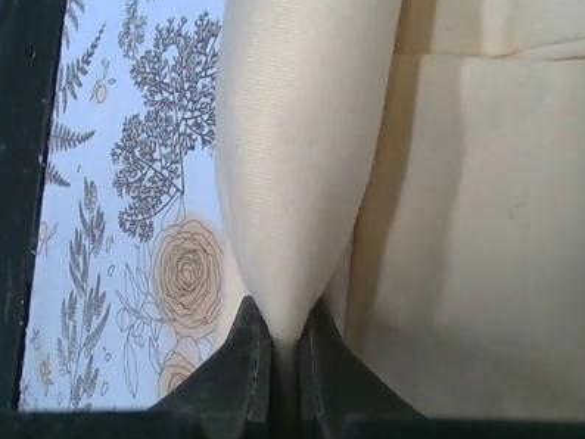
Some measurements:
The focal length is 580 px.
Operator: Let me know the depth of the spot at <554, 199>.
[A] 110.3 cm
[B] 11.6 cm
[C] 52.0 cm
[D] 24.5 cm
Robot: B
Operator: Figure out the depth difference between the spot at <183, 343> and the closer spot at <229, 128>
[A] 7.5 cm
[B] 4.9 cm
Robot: A
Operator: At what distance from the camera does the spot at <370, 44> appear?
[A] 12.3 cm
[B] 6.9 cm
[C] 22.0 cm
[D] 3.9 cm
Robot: A
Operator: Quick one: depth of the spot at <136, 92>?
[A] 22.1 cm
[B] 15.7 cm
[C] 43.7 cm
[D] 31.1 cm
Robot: A
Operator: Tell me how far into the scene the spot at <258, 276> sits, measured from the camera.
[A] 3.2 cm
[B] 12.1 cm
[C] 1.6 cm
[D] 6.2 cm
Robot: B
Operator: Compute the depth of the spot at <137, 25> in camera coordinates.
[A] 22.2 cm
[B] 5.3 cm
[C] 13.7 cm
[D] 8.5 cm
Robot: A
